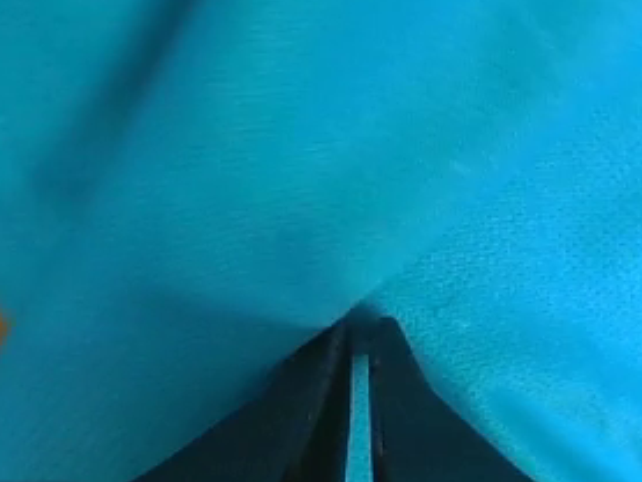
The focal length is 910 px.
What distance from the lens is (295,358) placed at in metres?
0.127

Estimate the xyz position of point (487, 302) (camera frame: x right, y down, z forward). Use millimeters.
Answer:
(27, 10, 146)

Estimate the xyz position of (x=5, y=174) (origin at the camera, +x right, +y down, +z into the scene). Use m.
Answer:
(-0.045, -0.009, 0.133)

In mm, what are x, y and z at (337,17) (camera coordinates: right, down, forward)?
(3, -32, 130)

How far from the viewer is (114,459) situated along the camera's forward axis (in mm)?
139

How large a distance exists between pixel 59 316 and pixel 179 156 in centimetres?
3.0

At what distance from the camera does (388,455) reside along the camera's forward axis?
90 mm

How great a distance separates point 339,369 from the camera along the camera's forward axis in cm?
12.4

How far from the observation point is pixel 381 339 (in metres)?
0.135

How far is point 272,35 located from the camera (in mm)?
128

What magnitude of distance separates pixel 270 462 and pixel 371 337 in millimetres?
51

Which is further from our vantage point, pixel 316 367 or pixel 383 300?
pixel 383 300

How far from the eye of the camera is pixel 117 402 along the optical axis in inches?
5.42

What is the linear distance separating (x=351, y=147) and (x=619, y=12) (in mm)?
48

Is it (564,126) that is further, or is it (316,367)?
(564,126)

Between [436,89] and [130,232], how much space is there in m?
0.050

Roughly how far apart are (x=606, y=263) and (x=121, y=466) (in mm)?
84

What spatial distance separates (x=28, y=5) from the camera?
127 mm

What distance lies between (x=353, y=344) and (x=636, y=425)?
0.184 ft

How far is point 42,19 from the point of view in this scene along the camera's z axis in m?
0.127
